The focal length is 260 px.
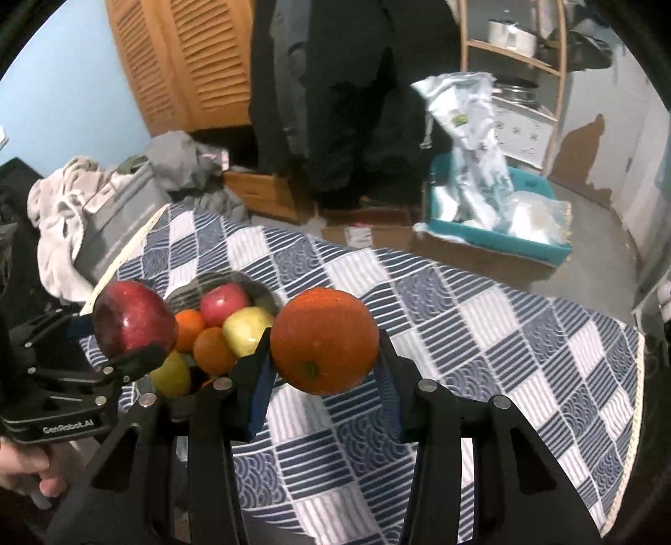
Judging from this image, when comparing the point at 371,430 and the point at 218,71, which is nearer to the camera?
the point at 371,430

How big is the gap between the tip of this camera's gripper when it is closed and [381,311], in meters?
0.215

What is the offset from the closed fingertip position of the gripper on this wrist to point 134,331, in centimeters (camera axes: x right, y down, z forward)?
(-12.8, 0.4, 0.7)

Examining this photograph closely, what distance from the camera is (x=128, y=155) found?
0.850 m

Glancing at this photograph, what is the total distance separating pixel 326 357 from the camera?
0.284 ft

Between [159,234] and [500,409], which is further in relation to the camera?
[159,234]

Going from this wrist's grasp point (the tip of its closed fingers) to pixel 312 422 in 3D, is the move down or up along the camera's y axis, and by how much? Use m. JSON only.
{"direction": "down", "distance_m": 0.131}

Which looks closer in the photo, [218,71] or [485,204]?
[485,204]

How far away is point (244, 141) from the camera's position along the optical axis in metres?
0.942

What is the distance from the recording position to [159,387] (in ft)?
0.867

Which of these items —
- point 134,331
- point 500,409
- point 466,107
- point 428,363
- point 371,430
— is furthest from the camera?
point 466,107

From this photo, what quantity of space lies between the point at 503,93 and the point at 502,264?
1.713 ft

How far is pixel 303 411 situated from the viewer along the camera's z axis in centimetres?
26.3

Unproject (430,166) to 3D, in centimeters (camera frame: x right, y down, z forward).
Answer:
(25.6, -25.2, 55.3)

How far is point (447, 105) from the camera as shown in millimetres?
371

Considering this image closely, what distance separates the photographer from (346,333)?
3.50 inches

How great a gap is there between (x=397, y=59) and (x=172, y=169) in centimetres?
73.5

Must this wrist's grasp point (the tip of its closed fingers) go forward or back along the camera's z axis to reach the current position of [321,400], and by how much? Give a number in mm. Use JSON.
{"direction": "forward", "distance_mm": 137}

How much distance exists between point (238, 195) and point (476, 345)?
98.1 centimetres

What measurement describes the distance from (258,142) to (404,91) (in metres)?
0.407

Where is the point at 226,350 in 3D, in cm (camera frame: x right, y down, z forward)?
(-12.2, 9.9, 29.6)

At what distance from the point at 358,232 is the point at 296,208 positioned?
0.958 feet

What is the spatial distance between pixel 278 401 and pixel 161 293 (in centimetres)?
31.9

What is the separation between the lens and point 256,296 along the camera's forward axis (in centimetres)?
36.4

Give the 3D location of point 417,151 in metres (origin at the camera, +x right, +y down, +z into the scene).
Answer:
(0.211, -0.272, 0.519)

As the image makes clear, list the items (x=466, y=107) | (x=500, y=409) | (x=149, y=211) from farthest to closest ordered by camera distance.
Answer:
(x=149, y=211) > (x=466, y=107) > (x=500, y=409)

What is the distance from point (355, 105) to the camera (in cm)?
45.6
